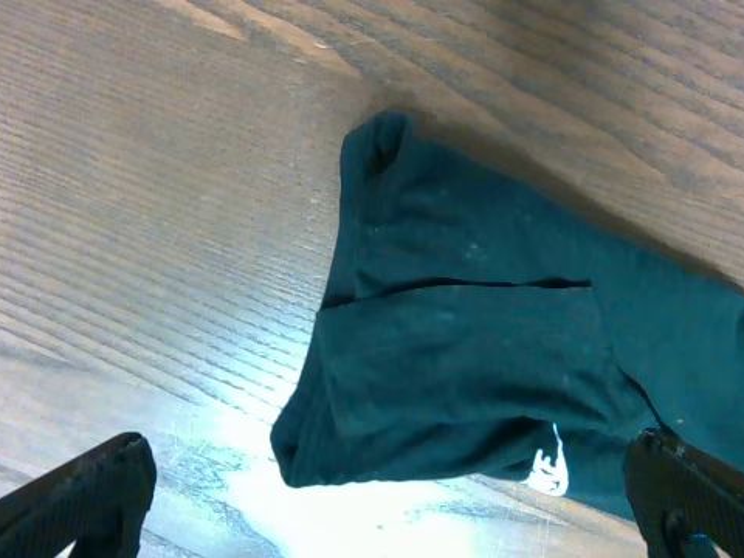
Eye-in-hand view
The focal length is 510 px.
Question: Using the camera on my hand, how far up or down is the small white logo from where I point?
Answer: Target offset 13 centimetres down.

Question: How far ahead of the fingertips, in the direction they point, is the small white logo?
Answer: 11 centimetres.

Question: Does the small white logo lie left or right of the jaws?
Answer: I'm going with right.

Question: Is the black garment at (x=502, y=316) beyond where the jaws end up after a 20 centimetres advance along their pointing direction? Return a boolean.
Answer: False

Question: hmm, the black garment... left of my hand or right?
Answer: I'm going with right.

